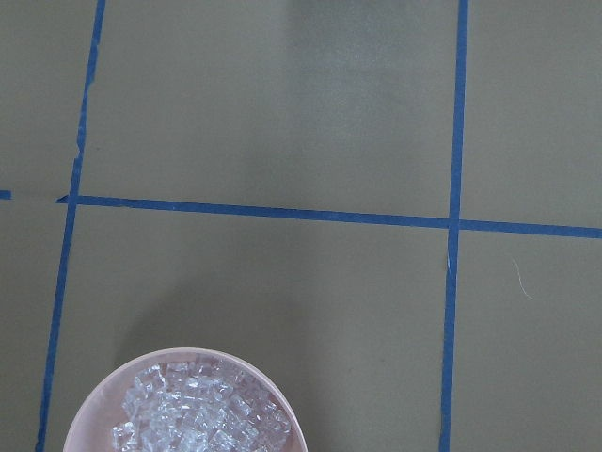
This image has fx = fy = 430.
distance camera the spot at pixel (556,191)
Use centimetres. 43.7
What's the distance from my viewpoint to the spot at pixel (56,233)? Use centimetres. 47.2
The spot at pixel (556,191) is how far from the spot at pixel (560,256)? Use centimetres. 6.5
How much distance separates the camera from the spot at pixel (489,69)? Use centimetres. 45.5
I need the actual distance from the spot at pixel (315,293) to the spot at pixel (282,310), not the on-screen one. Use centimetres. 3.8
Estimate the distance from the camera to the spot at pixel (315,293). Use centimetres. 44.4
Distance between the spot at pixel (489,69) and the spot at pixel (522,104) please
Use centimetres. 5.1
